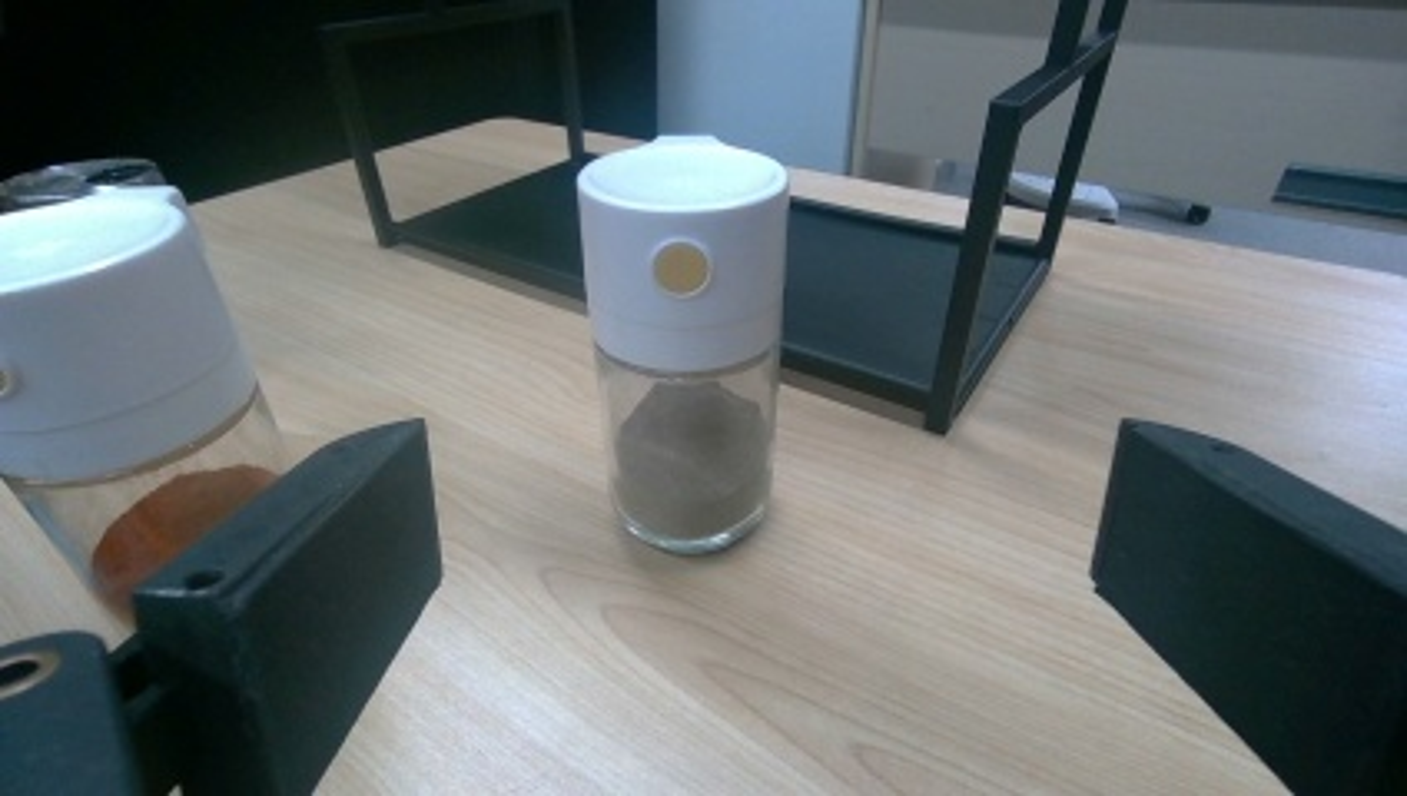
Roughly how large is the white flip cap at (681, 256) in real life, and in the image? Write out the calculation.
Physical span ≈ 7.8 cm
Opposite edges: (681, 137), (681, 369)
Span in the image = 369 - 137 = 232 px
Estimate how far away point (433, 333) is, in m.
0.428
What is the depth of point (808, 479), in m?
0.316
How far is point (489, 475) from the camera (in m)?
0.319
